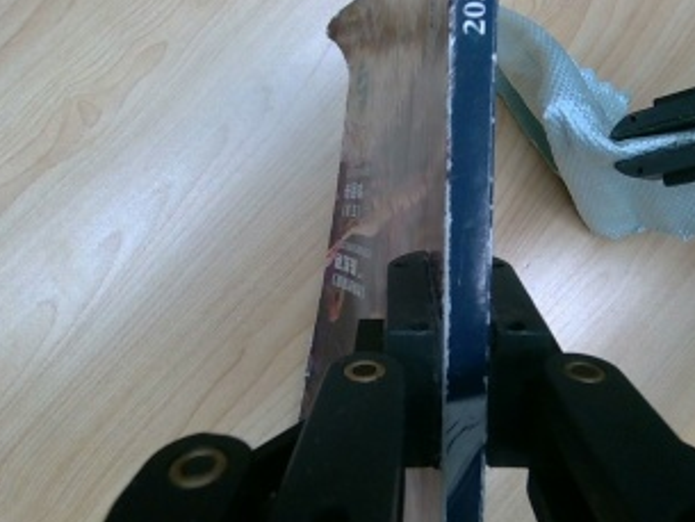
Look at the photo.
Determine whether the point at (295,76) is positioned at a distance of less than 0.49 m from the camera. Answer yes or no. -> yes
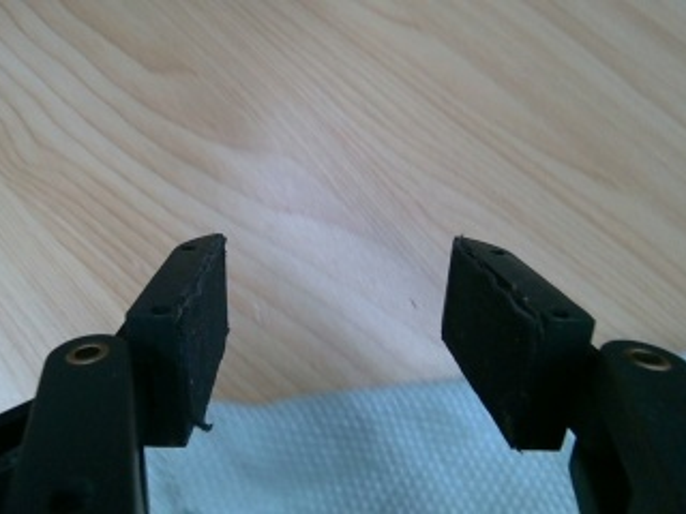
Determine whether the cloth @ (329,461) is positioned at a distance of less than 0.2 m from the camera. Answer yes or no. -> yes
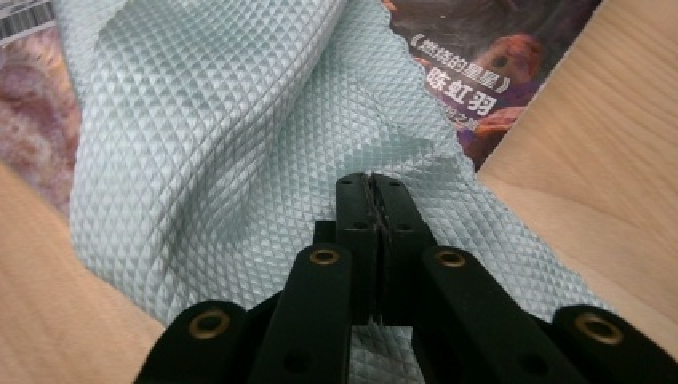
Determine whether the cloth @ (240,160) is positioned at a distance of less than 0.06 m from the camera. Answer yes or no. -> no
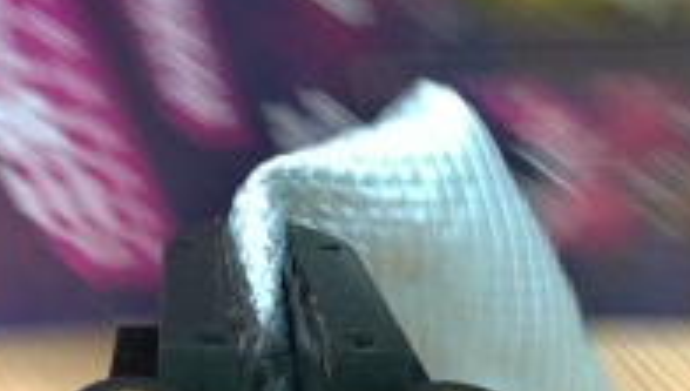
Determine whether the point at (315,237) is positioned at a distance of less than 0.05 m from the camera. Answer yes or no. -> no
